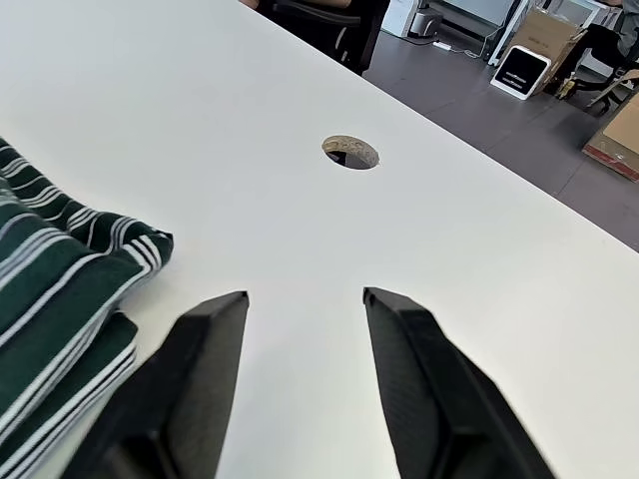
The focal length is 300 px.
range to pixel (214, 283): 155 millimeters
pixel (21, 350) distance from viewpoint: 105 millimeters
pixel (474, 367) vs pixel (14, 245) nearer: pixel (474, 367)
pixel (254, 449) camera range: 113 millimeters
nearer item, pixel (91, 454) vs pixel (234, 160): pixel (91, 454)
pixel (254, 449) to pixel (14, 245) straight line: 125 millimeters
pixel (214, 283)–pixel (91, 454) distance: 111 millimeters
